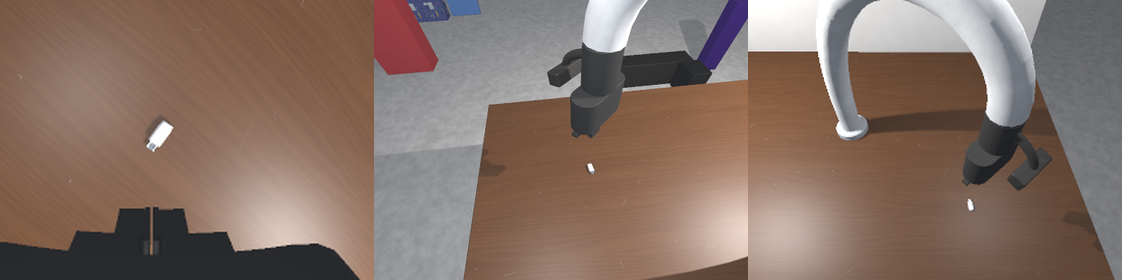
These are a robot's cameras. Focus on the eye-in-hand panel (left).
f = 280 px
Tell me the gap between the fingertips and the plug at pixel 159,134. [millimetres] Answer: Approx. 135 millimetres.
